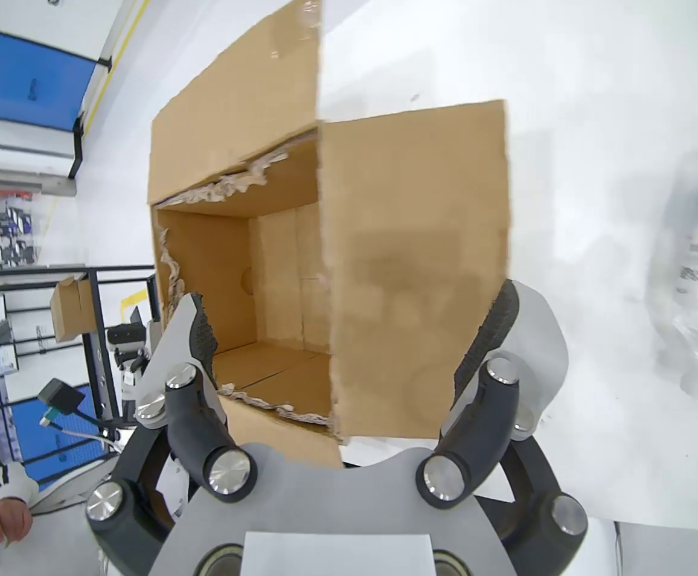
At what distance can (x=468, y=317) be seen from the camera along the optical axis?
18.8 cm

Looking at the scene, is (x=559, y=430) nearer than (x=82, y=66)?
Yes

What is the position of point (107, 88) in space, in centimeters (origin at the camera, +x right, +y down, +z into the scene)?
(-256.2, -210.6, 278.0)

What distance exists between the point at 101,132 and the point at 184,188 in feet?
13.225

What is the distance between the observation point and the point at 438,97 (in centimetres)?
29.8

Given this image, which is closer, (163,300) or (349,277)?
(349,277)

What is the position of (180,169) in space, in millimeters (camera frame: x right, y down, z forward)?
(-195, -135, 320)

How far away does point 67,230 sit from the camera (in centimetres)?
359.0

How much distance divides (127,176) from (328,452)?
333.8cm

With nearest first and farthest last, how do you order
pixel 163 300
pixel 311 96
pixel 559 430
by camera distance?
1. pixel 311 96
2. pixel 559 430
3. pixel 163 300

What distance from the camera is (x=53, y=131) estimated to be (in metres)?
3.330

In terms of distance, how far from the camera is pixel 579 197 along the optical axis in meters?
0.237

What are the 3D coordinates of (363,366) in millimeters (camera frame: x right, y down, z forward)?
(9, 57, 209)

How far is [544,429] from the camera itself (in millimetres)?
275

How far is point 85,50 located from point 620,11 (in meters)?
4.269

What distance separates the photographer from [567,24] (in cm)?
22.1

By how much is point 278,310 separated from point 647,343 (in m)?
0.441

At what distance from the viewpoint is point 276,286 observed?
467mm

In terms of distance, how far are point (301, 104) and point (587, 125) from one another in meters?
0.241

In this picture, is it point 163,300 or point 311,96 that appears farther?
point 163,300

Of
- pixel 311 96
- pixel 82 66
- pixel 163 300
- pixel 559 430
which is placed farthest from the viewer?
pixel 82 66

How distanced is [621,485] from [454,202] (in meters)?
0.299

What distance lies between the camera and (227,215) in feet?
1.439
